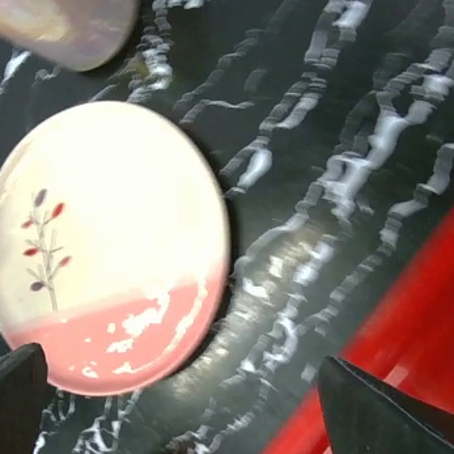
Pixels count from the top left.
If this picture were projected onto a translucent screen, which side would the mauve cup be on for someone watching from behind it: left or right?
right
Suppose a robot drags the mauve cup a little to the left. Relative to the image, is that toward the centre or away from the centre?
away from the centre
